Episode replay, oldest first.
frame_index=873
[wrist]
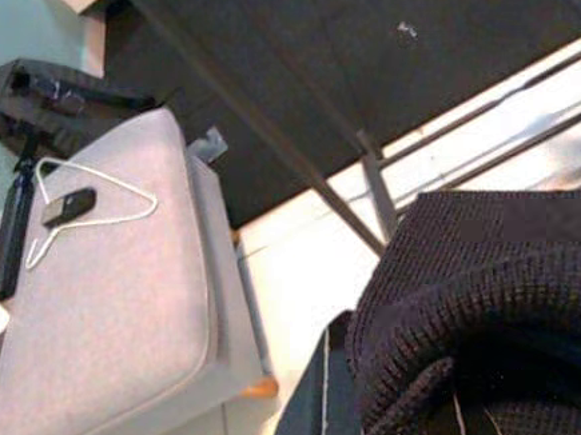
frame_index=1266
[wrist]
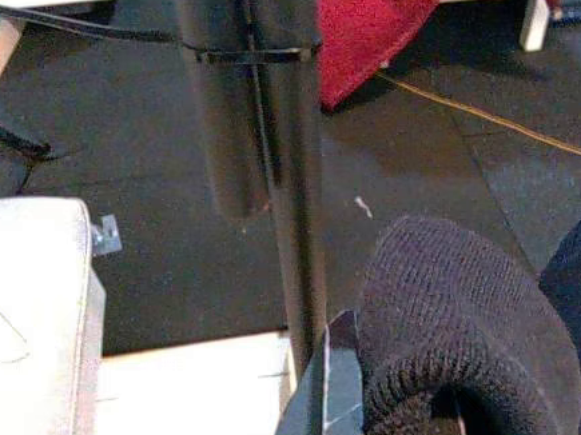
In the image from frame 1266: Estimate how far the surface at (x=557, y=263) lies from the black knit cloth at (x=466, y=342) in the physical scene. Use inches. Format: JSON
{"answer_in": 21.1}
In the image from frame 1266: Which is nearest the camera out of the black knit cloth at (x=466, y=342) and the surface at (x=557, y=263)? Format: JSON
{"answer": "black knit cloth at (x=466, y=342)"}
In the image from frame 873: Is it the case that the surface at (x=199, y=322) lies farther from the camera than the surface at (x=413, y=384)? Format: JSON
{"answer": true}
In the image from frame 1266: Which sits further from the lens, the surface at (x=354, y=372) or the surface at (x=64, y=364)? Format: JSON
{"answer": "surface at (x=64, y=364)"}
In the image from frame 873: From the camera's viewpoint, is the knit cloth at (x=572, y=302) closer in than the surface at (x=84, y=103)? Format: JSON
{"answer": true}
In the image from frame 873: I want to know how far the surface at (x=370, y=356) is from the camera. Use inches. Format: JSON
{"answer_in": 2.9}
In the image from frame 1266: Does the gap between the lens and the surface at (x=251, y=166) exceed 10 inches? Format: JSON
{"answer": false}
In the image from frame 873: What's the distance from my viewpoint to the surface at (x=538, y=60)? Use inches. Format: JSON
{"answer_in": 40.7}
